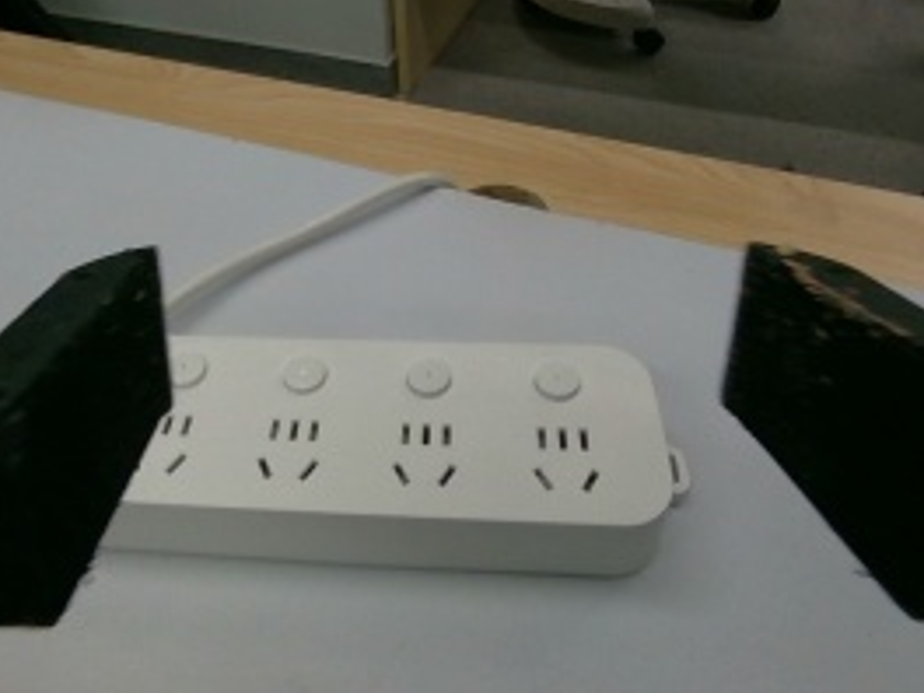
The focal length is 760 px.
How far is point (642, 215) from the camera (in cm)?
39.3
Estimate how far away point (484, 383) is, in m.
0.26
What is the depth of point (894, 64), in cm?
157.0
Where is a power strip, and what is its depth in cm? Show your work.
Pixel: (393, 446)
Edges: (392, 565), (397, 341)
Apparent size = √((397 - 392)² + (565 - 341)²) = 224 px
Physical size ≈ 7.5 cm
Distance = focal length × physical size / apparent size = 760 × 7.5 / 224 = 25.4 cm
